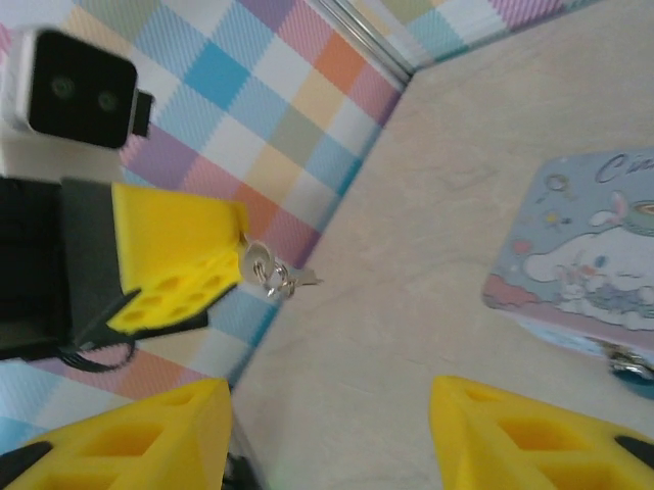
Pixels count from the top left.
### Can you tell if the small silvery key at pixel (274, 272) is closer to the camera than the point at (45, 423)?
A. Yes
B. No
A.

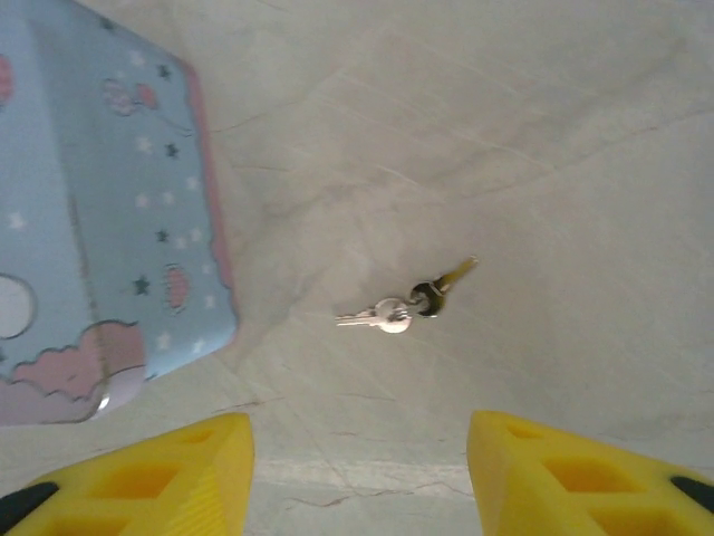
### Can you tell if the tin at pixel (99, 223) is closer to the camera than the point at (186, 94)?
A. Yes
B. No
A.

